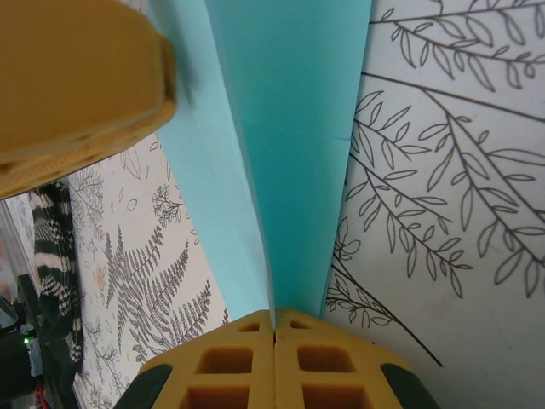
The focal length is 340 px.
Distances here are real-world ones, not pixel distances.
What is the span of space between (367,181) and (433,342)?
0.04m

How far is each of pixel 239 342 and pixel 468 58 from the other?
0.232 ft

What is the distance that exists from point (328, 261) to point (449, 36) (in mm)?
53

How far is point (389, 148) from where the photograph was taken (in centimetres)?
7.0

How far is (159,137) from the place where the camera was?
0.13 meters

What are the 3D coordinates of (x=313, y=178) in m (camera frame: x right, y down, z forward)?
(0.010, -0.006, 0.080)

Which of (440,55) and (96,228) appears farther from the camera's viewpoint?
(96,228)

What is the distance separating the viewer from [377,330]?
0.248 feet

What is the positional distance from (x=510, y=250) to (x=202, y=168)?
0.08m

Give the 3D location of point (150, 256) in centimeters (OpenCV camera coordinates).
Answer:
(-5.7, 2.5, 15.5)

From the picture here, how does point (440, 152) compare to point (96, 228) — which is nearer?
point (440, 152)

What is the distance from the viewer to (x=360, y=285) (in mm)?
78

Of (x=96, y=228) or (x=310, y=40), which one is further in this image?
(x=96, y=228)

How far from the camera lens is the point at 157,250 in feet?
0.49

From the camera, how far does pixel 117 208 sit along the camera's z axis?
0.579ft

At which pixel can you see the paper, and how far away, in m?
(289, 128), 0.080 m

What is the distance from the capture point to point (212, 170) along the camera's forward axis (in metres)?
0.10

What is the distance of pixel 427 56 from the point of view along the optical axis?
0.206 ft
